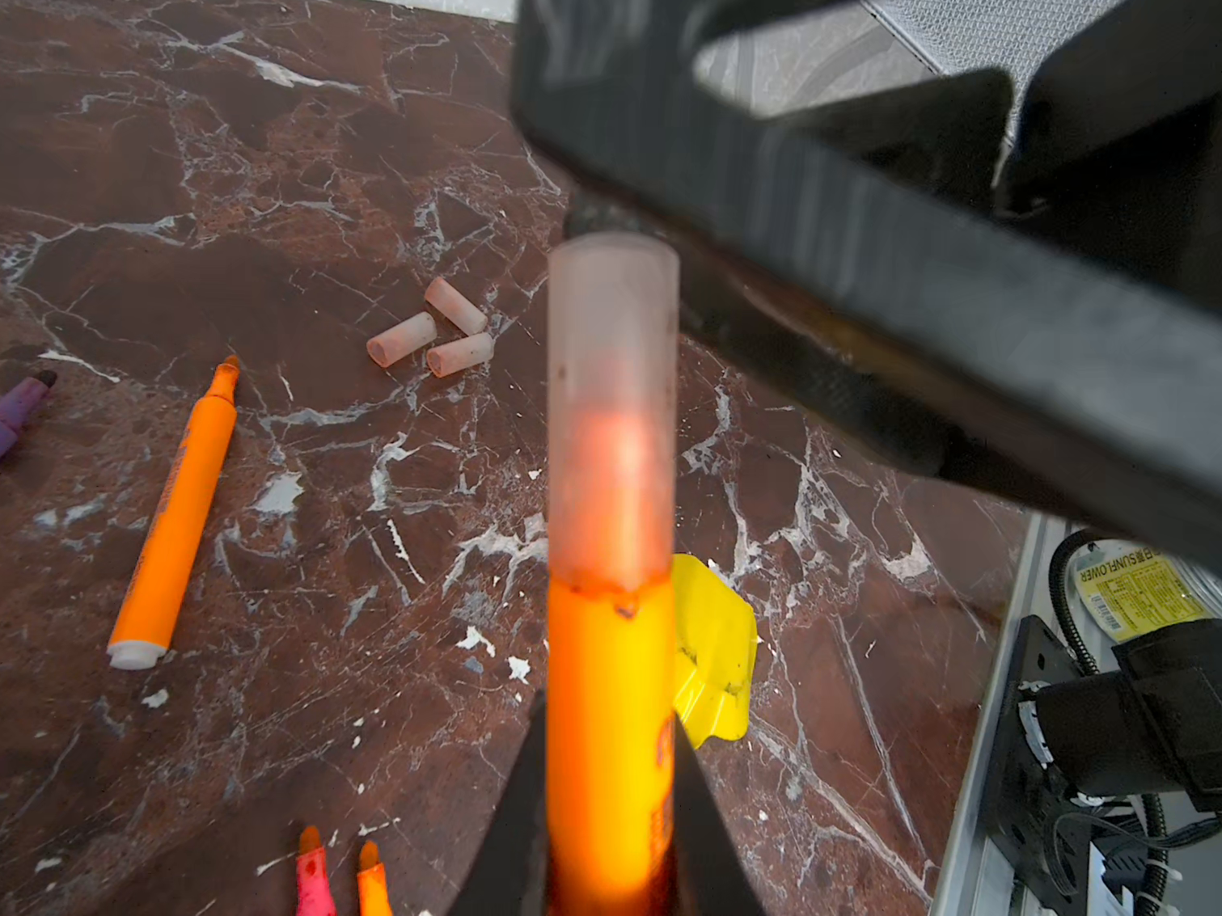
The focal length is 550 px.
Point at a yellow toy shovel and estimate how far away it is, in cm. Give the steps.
Location: (716, 660)
Edges: (716, 571), (717, 737)
Apparent size = sqrt((717 - 716)^2 + (737 - 571)^2) = 166 px
Physical size ≈ 8.4 cm
Distance = focal length * physical size / apparent size = 550 * 8.4 / 166 = 27.8 cm
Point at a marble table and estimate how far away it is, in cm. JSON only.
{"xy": [89, 157], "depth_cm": 27.1}
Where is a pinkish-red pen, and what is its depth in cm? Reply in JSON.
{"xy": [313, 878], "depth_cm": 17.0}
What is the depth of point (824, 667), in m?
0.326
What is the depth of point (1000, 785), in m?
0.327
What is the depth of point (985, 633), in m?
0.420
